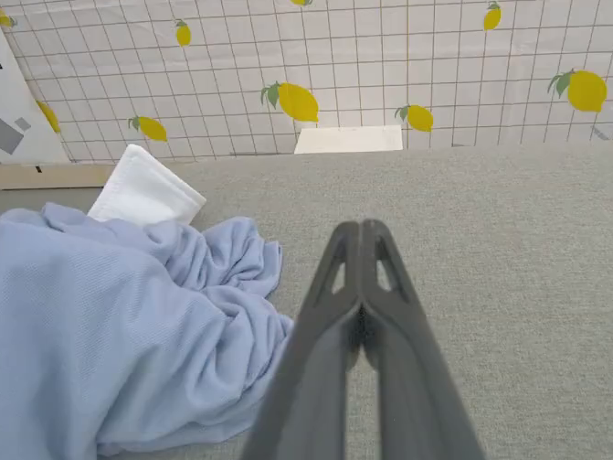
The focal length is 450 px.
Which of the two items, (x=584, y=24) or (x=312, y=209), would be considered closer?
(x=312, y=209)

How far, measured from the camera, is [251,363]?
0.739ft

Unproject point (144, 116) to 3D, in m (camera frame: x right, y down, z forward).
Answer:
(-0.366, -0.258, 1.030)

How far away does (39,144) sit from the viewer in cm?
111.5

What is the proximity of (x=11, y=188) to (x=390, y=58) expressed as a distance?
3.401ft

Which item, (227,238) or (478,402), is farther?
(227,238)

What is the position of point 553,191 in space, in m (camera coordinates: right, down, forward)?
(0.205, -0.032, 0.356)

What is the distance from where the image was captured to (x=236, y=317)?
23.3 centimetres

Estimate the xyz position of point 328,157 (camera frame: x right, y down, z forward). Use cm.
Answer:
(2.2, -7.5, 46.0)

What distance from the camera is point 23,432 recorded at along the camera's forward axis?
189mm

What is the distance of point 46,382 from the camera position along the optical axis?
19.4 cm

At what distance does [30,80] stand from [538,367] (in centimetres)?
113.4

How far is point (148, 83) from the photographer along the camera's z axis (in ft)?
3.202

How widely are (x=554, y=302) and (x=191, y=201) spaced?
26.4cm

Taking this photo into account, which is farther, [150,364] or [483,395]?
[483,395]

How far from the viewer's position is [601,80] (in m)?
0.833

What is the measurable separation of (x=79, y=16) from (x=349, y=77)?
55.2 cm

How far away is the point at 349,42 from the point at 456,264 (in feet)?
2.241

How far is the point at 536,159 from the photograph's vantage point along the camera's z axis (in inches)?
15.83

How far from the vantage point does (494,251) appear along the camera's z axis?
31.1 centimetres

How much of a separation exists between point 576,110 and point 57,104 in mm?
1144

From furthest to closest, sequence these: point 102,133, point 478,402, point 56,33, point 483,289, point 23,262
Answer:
point 102,133
point 56,33
point 483,289
point 478,402
point 23,262

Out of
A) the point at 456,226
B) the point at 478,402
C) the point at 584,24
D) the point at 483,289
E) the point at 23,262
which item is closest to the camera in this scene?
the point at 23,262
